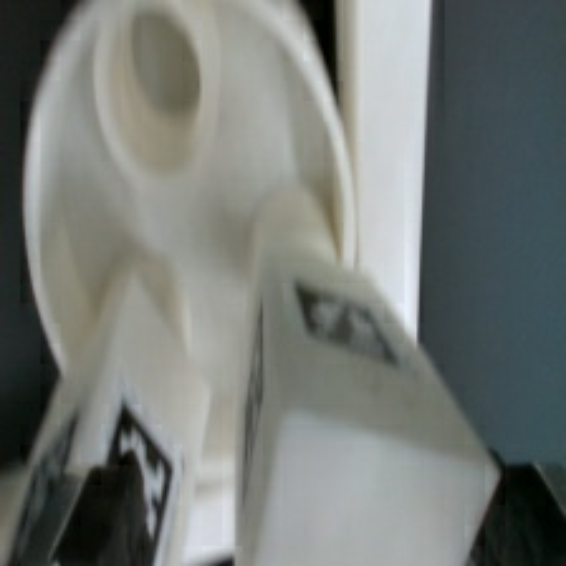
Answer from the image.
| depth to the point at (89,208) | 13.0cm. |
| the point at (122,511) camera range | 7.2cm. |
| less depth (the point at (274,226) vs the point at (501,54)) | The point at (274,226). |
| the point at (337,248) camera range | 12.6cm. |
| the point at (476,367) camera distance | 19.4cm. |
